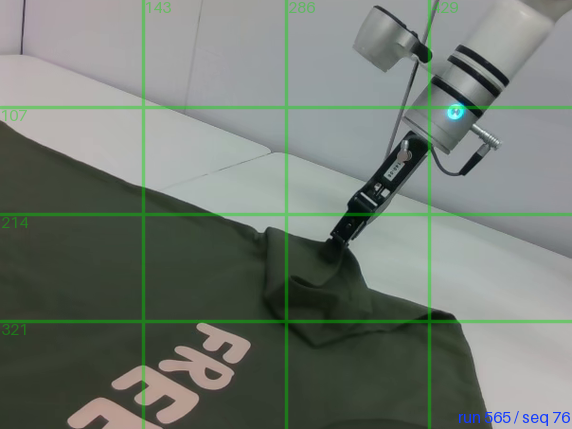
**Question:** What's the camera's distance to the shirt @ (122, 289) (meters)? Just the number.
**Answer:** 0.472

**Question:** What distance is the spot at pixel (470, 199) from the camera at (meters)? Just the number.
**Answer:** 0.855

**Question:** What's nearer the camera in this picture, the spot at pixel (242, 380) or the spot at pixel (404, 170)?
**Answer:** spot at pixel (242, 380)

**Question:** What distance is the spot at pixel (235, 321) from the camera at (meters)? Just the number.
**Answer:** 0.468

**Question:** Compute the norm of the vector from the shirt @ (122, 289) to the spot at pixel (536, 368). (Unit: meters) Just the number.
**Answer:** 0.366

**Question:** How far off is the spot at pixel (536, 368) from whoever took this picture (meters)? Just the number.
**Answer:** 0.517

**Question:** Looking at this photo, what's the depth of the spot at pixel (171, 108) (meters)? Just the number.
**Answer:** 1.031

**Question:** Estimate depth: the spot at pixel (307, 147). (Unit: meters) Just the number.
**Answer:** 0.942

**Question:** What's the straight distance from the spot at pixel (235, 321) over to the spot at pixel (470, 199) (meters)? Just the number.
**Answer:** 0.508

